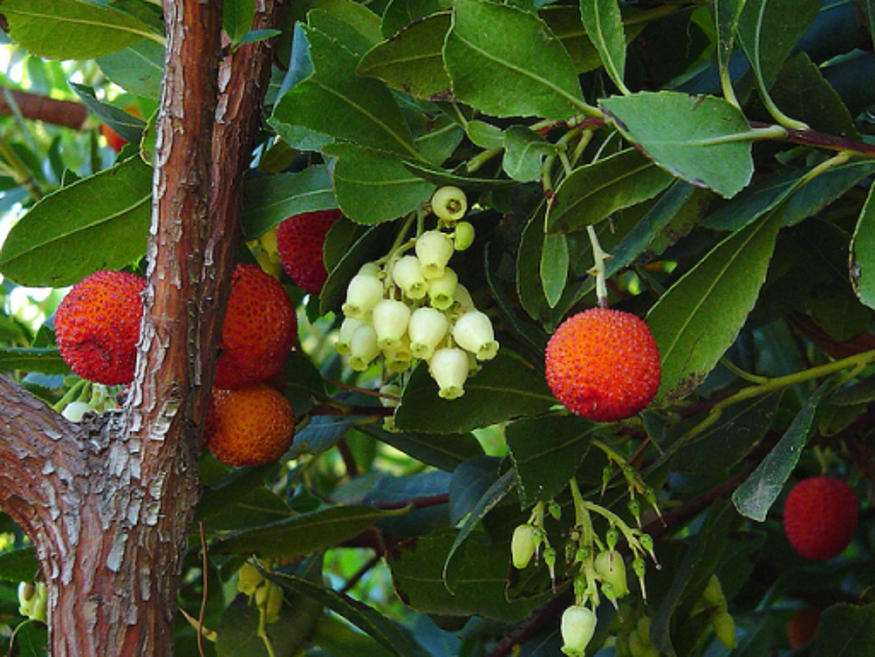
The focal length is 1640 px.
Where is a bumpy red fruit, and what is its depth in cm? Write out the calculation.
Position in the image: (255, 329)
Opposite edges: (241, 387), (264, 272)
Apparent size = √((264 - 241)² + (387 - 272)²) = 117 px
Actual size ≈ 2.1 cm
Depth = focal length · actual size / apparent size = 1640 · 2.1 / 117 = 29.4 cm
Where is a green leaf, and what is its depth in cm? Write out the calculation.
Position in the image: (303, 532)
Opposite edges: (212, 551), (405, 510)
Apparent size = √((405 - 212)² + (551 - 510)²) = 197 px
Actual size ≈ 4.2 cm
Depth = focal length · actual size / apparent size = 1640 · 4.2 / 197 = 35.0 cm
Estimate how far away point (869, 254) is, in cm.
27.0
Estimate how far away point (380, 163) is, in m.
0.28
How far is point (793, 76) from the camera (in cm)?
30.1
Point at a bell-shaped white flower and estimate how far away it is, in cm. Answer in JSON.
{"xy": [426, 331], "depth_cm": 27.9}
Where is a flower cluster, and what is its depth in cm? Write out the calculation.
Position in the image: (419, 307)
Opposite edges: (405, 370), (445, 189)
Apparent size = √((445 - 405)² + (370 - 189)²) = 185 px
Actual size ≈ 3.2 cm
Depth = focal length · actual size / apparent size = 1640 · 3.2 / 185 = 28.4 cm
